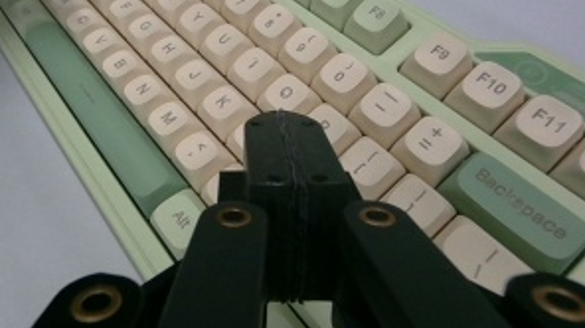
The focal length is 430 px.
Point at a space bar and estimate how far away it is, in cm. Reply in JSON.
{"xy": [149, 176], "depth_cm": 15.0}
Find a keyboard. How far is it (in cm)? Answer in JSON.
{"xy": [196, 24], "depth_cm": 18.3}
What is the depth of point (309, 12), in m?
0.178
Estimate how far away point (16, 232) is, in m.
0.178
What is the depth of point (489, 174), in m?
0.124
